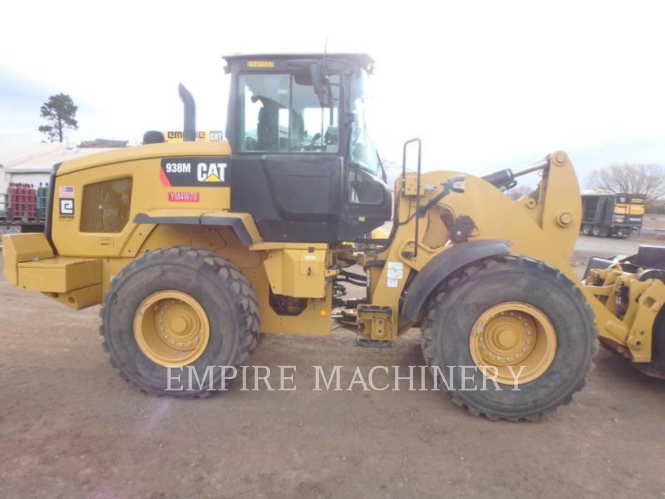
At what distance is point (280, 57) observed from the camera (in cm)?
376

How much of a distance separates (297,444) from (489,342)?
1.74 m

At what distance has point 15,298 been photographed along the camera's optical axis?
7016 millimetres

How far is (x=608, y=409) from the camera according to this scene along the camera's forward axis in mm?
3658

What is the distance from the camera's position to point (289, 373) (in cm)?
436

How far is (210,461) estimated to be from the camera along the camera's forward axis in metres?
2.89

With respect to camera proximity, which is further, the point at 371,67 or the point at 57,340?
the point at 57,340

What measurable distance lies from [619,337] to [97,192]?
4.92 m

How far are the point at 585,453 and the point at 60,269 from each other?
4.41 meters

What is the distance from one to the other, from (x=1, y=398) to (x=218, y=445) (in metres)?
2.05

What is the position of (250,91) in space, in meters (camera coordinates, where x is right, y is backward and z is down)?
(-0.72, -3.86, -1.39)

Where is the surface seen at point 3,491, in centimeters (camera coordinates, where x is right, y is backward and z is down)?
(-191, -255, 140)

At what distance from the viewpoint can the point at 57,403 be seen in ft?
11.9

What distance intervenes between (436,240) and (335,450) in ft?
6.59

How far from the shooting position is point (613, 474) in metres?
2.81

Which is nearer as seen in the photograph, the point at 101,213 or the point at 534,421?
the point at 534,421

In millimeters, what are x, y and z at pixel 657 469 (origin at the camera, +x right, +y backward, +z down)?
(2119, -2871, 1432)

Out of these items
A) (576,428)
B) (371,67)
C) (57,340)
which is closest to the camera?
(576,428)

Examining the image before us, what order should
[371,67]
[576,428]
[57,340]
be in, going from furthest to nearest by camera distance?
[57,340]
[371,67]
[576,428]

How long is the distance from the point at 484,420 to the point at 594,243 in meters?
22.8

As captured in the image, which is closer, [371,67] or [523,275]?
[523,275]

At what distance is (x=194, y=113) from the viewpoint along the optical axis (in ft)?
14.9

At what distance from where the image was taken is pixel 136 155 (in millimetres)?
4121
